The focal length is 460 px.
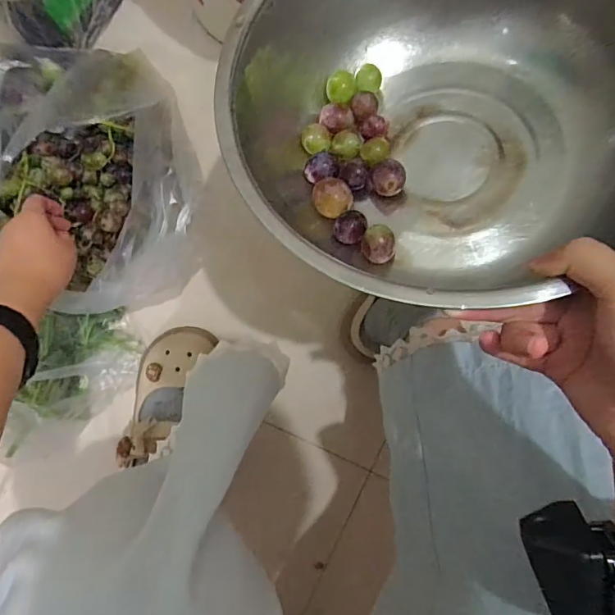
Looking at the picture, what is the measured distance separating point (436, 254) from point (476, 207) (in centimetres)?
5.3

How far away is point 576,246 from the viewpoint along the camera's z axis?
0.221m

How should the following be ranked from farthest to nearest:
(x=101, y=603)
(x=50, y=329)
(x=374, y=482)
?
1. (x=374, y=482)
2. (x=50, y=329)
3. (x=101, y=603)

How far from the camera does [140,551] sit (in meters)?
0.208

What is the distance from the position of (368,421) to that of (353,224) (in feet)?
1.373

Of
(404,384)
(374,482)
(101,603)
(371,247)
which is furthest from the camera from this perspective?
(374,482)

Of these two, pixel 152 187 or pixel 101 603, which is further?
pixel 152 187

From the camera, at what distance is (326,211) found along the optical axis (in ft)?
1.172

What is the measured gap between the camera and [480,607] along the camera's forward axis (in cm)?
30.6

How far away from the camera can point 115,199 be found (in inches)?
22.76

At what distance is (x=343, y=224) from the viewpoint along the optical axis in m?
0.347

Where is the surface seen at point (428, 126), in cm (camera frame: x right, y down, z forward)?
(9.9, -14.8, 38.0)

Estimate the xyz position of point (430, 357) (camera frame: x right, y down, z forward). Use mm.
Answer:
(123, 51, 465)

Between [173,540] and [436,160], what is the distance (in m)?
0.325

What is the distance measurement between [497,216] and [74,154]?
1.706 feet

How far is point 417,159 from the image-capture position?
0.379 m

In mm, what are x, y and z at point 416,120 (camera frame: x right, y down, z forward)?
(90, -155, 384)

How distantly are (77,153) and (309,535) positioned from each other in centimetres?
62.0

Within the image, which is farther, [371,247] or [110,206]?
[110,206]

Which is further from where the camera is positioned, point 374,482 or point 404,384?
point 374,482

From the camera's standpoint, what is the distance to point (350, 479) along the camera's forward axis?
0.695 m

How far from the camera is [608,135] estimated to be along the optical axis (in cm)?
33.0

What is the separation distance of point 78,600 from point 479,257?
31.7 centimetres
